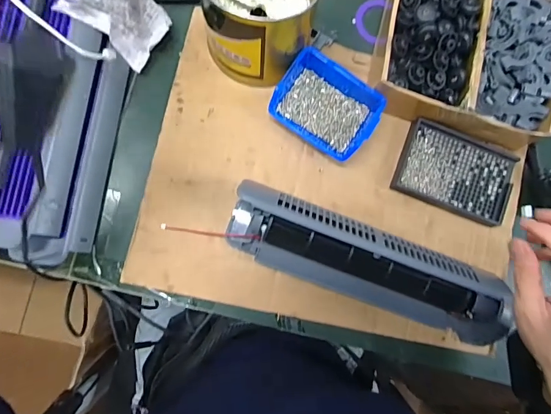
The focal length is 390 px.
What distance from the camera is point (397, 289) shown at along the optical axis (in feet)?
1.378

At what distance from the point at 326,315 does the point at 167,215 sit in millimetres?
210

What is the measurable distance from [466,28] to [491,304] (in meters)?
0.291

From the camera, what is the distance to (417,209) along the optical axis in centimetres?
46.5

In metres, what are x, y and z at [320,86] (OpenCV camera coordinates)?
(0.053, -0.140, 0.453)

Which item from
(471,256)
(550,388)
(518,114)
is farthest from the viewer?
(471,256)

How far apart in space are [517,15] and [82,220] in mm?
514

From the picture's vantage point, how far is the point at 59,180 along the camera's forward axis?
40.6 cm

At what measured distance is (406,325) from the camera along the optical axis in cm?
44.6

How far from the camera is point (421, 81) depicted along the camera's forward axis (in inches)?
16.42

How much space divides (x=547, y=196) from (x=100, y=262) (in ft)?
1.696

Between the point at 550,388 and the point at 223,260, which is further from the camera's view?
the point at 223,260

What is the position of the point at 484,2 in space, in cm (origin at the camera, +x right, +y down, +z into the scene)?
(23.1, -22.6, 41.7)

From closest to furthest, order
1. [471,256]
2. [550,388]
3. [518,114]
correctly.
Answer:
[550,388], [518,114], [471,256]

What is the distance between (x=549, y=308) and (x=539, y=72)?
263mm

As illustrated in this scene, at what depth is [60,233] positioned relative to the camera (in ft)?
1.325

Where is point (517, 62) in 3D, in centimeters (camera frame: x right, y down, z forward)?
(26.6, -15.9, 41.0)

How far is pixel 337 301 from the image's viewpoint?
0.438 metres

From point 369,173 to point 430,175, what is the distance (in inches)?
2.82

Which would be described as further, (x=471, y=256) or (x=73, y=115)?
(x=471, y=256)

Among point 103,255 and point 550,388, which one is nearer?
point 550,388

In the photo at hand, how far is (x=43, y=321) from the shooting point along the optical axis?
3.455 feet

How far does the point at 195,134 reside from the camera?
451 millimetres
